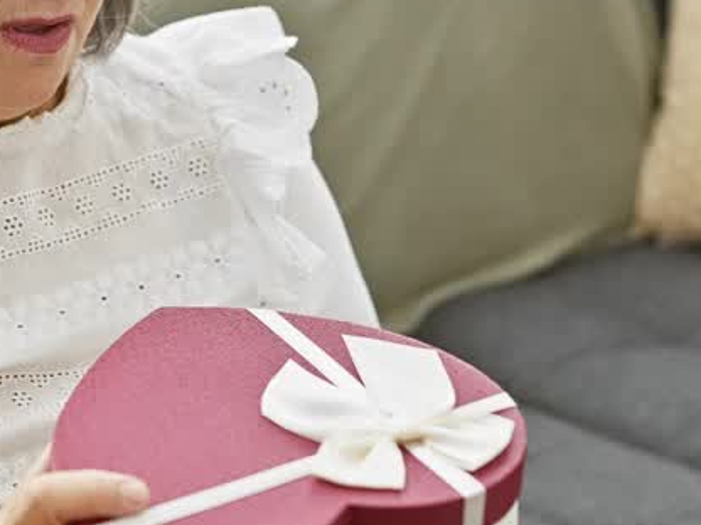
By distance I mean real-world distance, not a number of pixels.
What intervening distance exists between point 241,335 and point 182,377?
0.21ft

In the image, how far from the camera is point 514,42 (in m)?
2.46

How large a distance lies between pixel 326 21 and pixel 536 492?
612mm

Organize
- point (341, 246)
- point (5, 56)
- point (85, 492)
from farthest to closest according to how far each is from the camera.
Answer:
1. point (341, 246)
2. point (5, 56)
3. point (85, 492)

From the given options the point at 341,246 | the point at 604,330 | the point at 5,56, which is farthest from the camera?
the point at 604,330

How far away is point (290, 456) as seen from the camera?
102cm

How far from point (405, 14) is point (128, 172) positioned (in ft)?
3.36

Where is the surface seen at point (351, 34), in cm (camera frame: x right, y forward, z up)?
(0, 227, 27)

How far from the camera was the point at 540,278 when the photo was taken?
2.49m

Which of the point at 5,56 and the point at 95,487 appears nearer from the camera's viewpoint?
the point at 95,487

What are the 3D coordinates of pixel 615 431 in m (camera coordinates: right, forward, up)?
(0.28, 2.16, -0.18)

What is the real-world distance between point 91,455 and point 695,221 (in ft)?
5.47

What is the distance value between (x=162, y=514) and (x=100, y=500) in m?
0.03

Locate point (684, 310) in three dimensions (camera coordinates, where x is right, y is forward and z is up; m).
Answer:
(0.40, 2.41, -0.06)

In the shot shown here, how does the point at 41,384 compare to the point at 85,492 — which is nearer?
the point at 85,492

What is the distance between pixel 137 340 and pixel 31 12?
0.22 metres

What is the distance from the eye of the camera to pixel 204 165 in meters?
1.41

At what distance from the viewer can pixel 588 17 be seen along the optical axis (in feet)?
8.32

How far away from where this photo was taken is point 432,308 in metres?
2.40

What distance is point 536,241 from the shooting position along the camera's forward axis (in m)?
2.51

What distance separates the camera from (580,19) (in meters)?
2.53

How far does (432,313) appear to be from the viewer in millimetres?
2399
